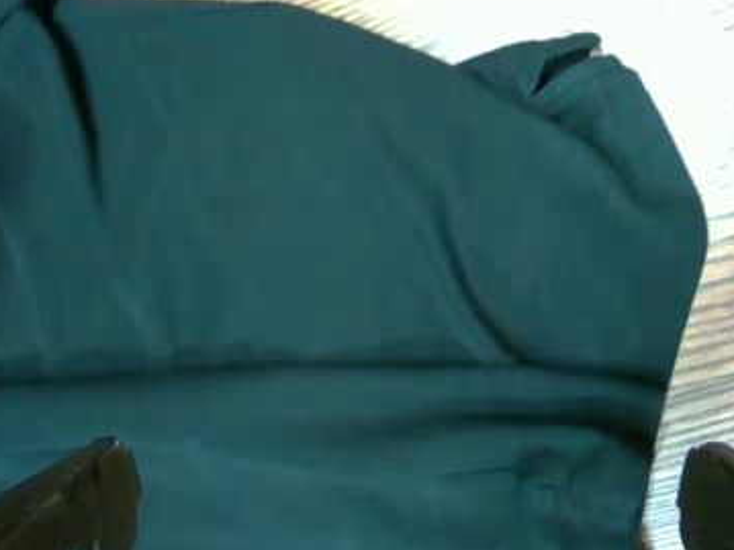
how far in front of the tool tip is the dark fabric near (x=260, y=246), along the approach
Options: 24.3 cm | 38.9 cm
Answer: 24.3 cm
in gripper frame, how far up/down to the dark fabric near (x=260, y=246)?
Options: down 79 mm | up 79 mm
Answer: down 79 mm
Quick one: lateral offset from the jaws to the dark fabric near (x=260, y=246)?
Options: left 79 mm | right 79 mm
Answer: left 79 mm
